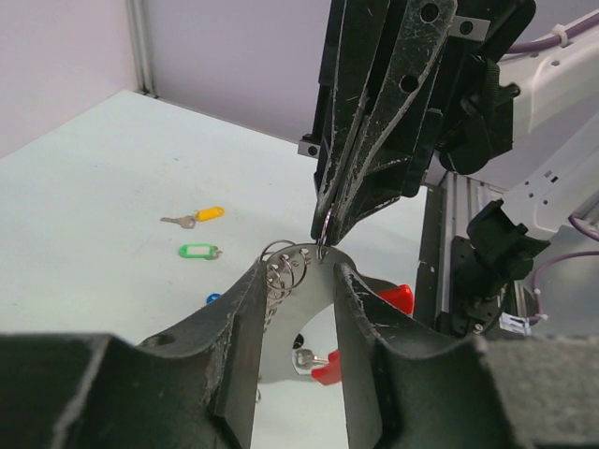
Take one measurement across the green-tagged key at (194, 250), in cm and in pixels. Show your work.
Real span: about 5.7 cm
Edges: (180, 249), (220, 252)
Span in the image = sqrt((220 - 180)^2 + (252 - 249)^2) = 40 px
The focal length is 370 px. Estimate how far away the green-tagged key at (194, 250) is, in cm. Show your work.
Depth = focal length * real span / span in the image = 370 * 5.7 / 40 = 52.7 cm
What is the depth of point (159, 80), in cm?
86.0
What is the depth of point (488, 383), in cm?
3.4
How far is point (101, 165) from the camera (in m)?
0.620
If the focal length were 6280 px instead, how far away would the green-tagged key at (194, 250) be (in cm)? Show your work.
Depth = focal length * real span / span in the image = 6280 * 5.7 / 40 = 894.9 cm
